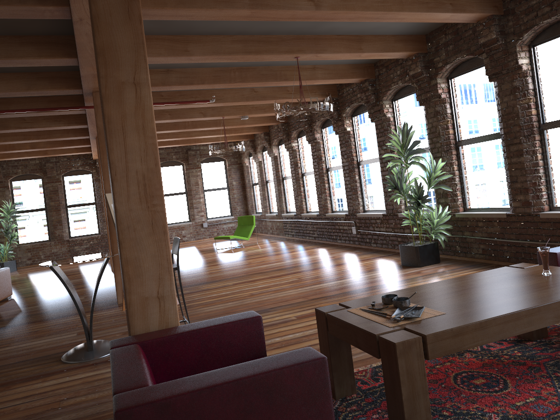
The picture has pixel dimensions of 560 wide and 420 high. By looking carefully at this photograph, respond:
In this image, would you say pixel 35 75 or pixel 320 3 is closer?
pixel 320 3

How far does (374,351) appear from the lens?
2.41 m

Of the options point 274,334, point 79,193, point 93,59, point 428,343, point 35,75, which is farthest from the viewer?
point 79,193

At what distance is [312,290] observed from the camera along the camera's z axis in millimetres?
6256

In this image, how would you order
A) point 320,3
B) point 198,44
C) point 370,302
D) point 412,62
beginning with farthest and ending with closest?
point 412,62 → point 198,44 → point 320,3 → point 370,302

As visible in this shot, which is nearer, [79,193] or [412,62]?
[412,62]

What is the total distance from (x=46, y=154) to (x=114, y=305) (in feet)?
26.7

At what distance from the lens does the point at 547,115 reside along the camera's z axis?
18.9 ft

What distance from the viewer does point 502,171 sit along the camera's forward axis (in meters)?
6.45

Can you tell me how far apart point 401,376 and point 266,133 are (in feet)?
40.0

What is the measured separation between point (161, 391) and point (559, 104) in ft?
18.1

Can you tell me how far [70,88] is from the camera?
22.6 ft

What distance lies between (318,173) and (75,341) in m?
7.24

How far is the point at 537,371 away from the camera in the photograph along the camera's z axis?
298 centimetres

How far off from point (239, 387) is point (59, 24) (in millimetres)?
4717

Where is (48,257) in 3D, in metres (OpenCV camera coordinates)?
(-7.16, 2.18, 15.01)

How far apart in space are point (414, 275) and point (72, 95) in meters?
6.25

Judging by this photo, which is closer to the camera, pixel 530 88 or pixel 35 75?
pixel 530 88

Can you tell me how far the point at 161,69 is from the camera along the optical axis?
24.1 feet

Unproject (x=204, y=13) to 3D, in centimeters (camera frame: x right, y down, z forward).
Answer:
(-73, -169, 470)

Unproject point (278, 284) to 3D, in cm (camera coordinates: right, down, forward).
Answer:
(-2, 139, 700)

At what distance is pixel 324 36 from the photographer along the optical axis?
6.67m

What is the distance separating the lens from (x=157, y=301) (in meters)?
2.89
